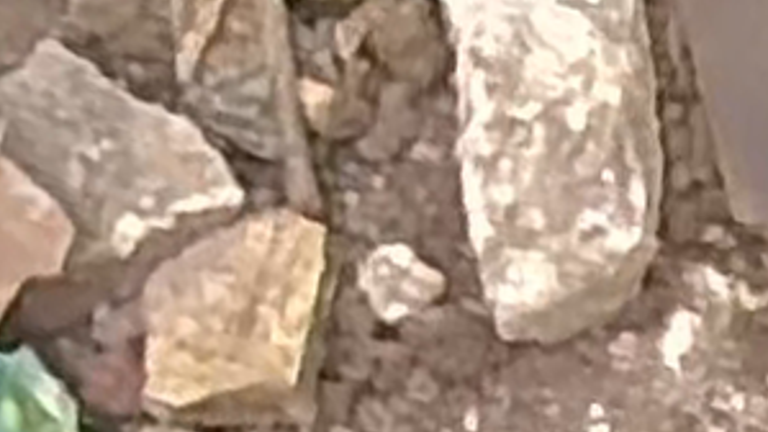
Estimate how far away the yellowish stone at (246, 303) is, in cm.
51.8
